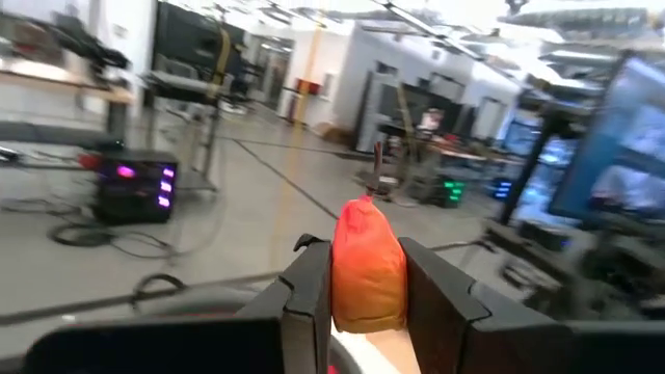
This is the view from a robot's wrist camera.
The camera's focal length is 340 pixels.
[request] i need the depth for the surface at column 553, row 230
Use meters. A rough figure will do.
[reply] 1.03 m
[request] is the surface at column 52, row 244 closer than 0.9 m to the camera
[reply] no
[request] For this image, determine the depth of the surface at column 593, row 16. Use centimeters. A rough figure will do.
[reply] 336 cm
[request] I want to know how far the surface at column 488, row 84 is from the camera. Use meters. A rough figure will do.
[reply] 5.05 m
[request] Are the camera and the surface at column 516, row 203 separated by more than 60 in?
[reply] no
